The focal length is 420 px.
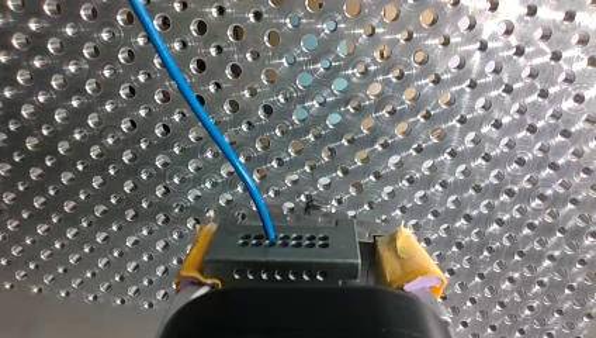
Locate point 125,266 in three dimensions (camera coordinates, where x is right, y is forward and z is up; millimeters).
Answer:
(-120, 293, -59)

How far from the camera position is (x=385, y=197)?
0.866 feet

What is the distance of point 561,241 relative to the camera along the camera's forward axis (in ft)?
0.88

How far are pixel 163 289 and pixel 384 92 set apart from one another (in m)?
0.20

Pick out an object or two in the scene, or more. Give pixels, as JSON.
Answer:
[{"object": "dark grey rectangular connector", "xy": [281, 254]}]

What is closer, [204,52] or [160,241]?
[204,52]

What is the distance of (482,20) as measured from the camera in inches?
8.74

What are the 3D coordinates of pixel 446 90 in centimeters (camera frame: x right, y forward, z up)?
(8.2, 23.7, 5.0)

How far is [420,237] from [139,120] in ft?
0.62

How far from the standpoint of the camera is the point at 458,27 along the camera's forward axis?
0.735 ft

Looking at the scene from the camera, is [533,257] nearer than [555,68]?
No

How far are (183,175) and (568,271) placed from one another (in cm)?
25.5

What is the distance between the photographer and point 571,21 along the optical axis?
220mm

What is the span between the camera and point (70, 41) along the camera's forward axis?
237 millimetres

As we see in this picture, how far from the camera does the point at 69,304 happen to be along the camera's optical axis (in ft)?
1.01

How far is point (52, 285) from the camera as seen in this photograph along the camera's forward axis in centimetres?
30.2

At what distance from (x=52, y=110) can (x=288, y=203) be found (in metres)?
0.15
